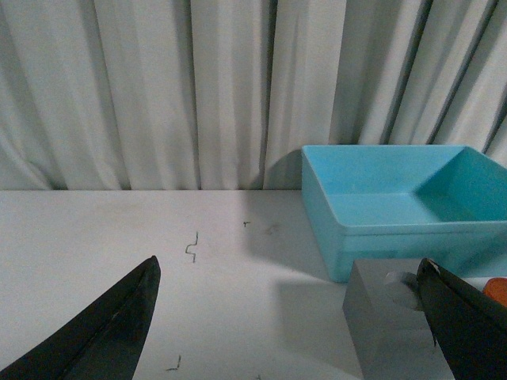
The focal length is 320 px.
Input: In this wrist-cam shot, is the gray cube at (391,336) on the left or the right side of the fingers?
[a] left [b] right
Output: b
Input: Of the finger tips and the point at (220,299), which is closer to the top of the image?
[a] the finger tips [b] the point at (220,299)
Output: a
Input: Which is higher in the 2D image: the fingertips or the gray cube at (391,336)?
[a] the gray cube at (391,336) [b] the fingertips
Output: b
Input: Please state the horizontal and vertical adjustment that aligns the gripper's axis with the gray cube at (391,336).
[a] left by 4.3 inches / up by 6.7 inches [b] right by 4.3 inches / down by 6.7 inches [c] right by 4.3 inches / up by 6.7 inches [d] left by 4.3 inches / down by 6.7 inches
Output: b
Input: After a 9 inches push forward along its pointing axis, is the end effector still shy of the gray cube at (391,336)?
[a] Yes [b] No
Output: b
